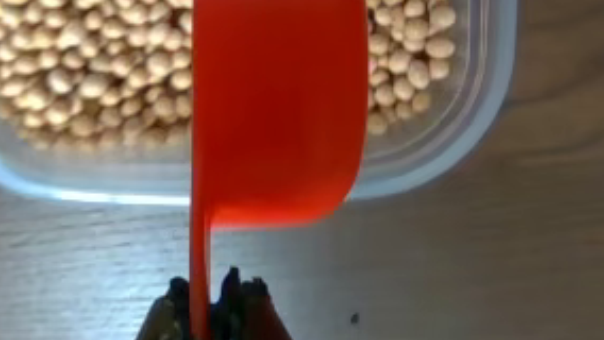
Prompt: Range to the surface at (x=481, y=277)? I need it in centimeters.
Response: approx. 27.9 centimeters

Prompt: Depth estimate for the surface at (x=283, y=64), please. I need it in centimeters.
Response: approx. 9.6 centimeters

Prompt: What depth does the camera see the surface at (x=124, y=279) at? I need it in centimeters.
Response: approx. 27.6 centimeters

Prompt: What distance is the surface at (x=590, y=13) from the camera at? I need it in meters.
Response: approx. 0.252 meters

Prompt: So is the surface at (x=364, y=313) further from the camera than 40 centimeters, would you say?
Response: nope

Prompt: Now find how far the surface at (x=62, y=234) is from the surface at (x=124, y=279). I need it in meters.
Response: approx. 0.031 meters

